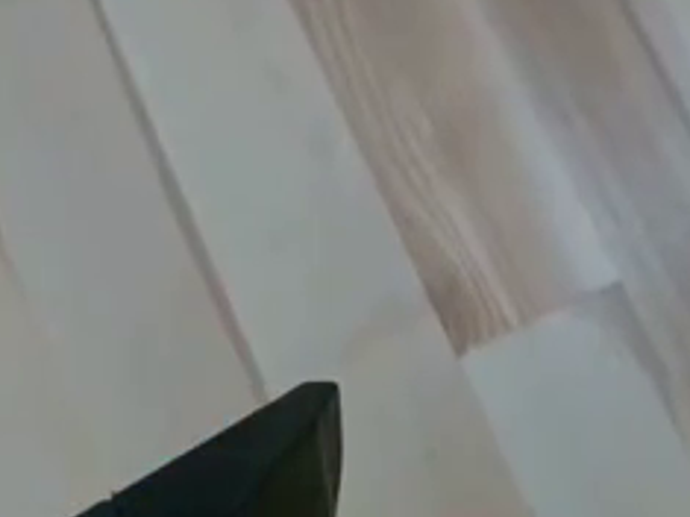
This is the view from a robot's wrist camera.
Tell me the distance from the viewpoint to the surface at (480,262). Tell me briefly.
Approximately 232 mm.
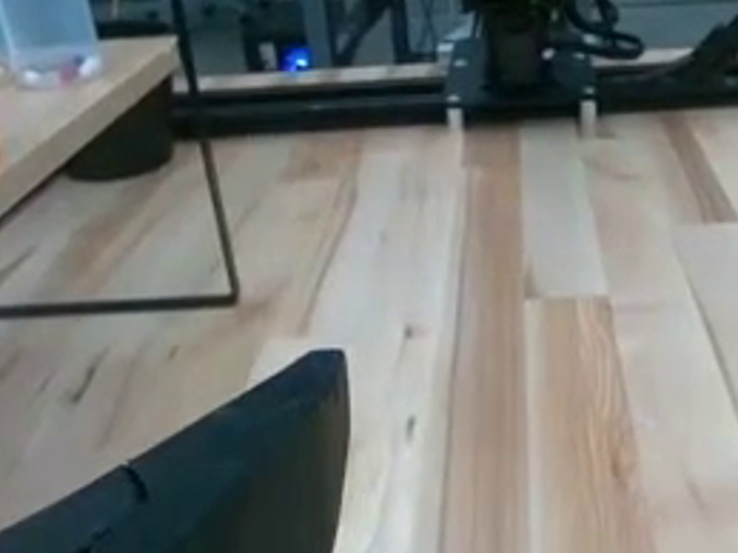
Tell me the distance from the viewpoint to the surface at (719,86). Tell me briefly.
Approximately 726 mm.
